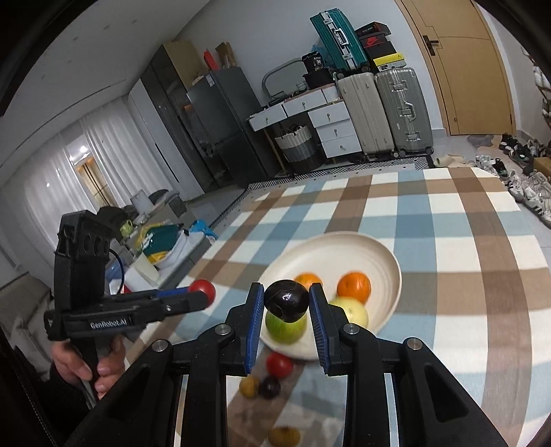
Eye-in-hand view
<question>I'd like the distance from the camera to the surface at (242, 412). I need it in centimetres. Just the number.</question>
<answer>18</answer>
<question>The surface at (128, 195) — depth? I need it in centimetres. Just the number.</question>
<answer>291</answer>
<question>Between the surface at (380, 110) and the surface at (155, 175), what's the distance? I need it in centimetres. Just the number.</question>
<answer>374</answer>
